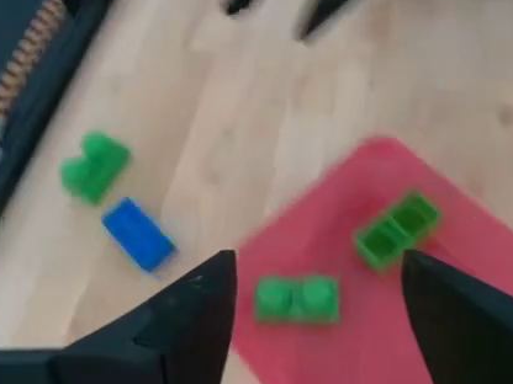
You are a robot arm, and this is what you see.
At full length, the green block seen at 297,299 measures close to six centimetres.
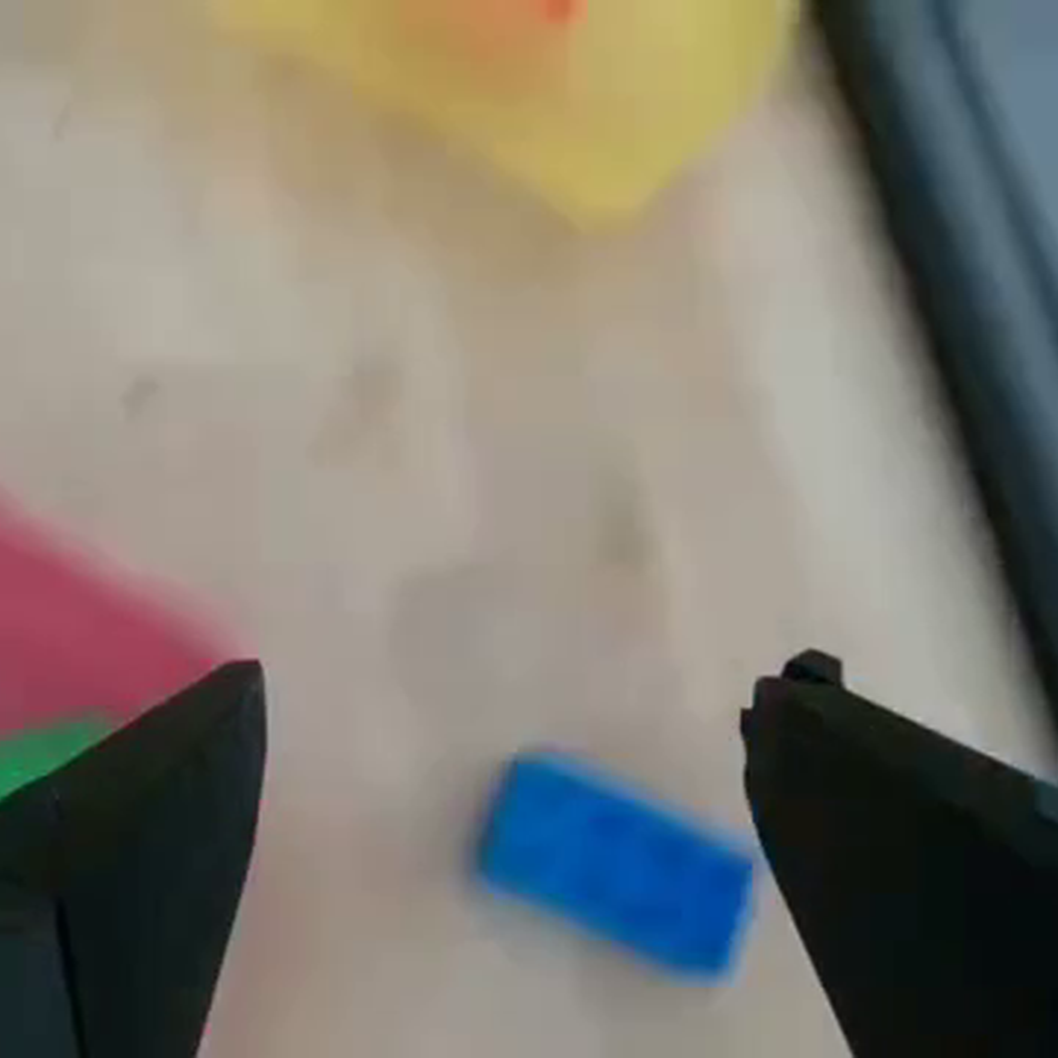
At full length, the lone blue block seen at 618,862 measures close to seven centimetres.
